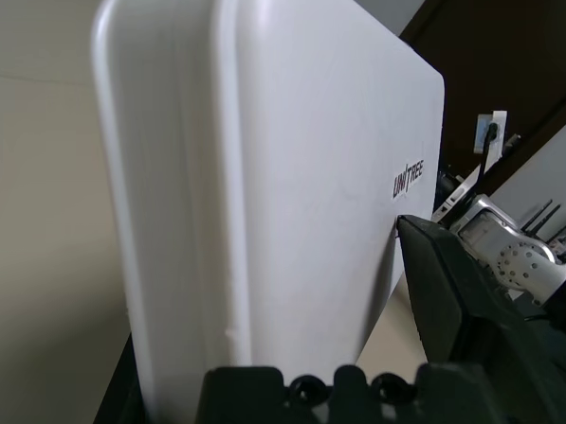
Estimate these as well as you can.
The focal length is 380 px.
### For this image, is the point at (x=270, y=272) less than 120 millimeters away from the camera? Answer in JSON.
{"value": true}

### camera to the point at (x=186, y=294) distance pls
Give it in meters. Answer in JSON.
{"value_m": 0.069}

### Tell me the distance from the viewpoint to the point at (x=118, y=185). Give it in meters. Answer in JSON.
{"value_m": 0.067}

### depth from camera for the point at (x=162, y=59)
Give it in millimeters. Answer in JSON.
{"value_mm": 61}

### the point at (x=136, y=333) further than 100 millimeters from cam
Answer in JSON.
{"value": false}

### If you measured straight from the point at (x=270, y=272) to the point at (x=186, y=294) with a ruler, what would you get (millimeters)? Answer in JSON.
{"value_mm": 16}

